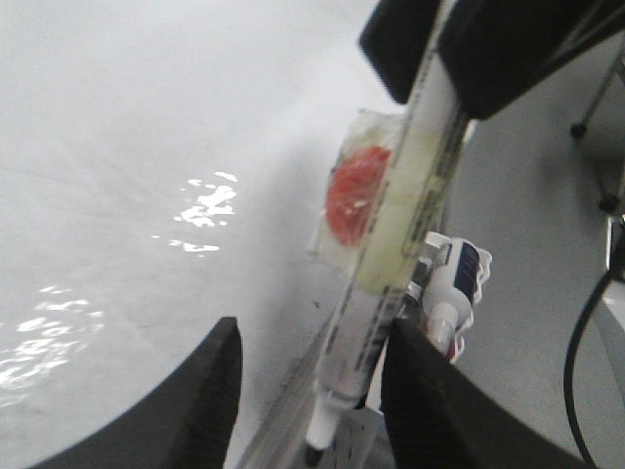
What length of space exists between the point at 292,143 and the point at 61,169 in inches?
4.73

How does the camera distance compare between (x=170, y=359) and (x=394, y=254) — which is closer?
(x=394, y=254)

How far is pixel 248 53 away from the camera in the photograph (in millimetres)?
259

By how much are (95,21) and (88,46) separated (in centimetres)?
1.3

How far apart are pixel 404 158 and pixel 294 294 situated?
0.445 feet

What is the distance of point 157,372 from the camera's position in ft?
0.574

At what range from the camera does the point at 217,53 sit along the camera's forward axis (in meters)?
0.244

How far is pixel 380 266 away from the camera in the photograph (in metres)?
0.109

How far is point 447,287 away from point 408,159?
1.105 ft

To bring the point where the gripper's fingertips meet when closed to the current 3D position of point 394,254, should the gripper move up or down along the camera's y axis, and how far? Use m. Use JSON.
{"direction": "up", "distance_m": 0.024}

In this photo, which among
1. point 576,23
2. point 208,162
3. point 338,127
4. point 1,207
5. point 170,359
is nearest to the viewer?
point 576,23

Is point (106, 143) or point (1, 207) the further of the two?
point (106, 143)

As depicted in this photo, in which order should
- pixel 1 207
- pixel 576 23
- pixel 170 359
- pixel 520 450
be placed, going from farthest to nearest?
pixel 170 359 → pixel 1 207 → pixel 576 23 → pixel 520 450

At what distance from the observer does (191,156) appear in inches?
8.43

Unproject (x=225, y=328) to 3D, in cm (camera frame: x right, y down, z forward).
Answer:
(-1.9, 2.4, 10.2)

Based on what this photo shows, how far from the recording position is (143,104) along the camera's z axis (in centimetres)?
20.5

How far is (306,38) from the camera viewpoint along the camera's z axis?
300 mm

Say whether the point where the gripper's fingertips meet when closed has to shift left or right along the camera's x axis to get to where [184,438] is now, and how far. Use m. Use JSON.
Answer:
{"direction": "left", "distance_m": 0.017}

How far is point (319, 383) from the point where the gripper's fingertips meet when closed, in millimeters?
13

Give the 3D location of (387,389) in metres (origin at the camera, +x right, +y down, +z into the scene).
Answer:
(0.017, 0.039, 0.109)

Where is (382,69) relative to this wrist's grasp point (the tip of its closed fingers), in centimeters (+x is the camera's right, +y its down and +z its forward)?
(1.8, -7.1, 1.0)

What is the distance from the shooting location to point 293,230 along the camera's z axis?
0.242 m

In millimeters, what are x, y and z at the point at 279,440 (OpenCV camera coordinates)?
(-14, 91, 196)

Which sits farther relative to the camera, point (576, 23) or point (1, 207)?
point (1, 207)

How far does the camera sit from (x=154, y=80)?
213 millimetres

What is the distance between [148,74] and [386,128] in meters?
0.130

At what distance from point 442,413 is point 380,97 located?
287 mm
